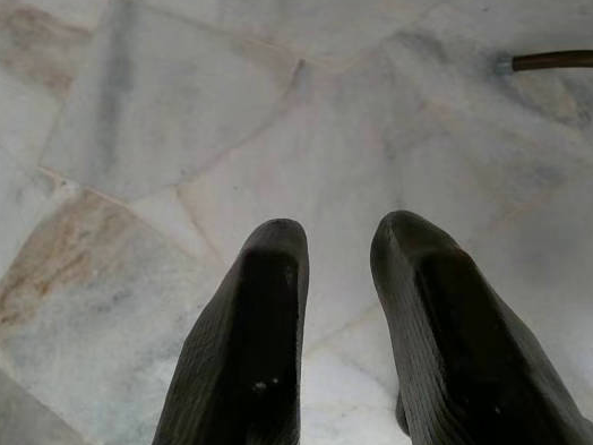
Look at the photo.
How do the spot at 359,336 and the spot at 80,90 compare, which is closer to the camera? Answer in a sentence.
The spot at 359,336 and the spot at 80,90 differ in depth, and the closer of them is the spot at 359,336.
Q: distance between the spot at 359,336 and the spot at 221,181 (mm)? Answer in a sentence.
The spot at 359,336 and the spot at 221,181 sit about 321 mm from each other.
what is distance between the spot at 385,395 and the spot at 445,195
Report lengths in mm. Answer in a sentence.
From the spot at 385,395 to the spot at 445,195 it is 308 mm.
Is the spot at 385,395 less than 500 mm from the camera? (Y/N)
N
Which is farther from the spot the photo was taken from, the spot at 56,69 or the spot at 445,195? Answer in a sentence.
As for the spot at 56,69 and the spot at 445,195, the farther away is the spot at 56,69.
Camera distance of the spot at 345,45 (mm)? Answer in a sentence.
The spot at 345,45 appears at a camera distance of 726 mm.
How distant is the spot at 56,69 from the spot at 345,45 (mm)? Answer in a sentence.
The distance from the spot at 345,45 to the spot at 56,69 is 515 mm.
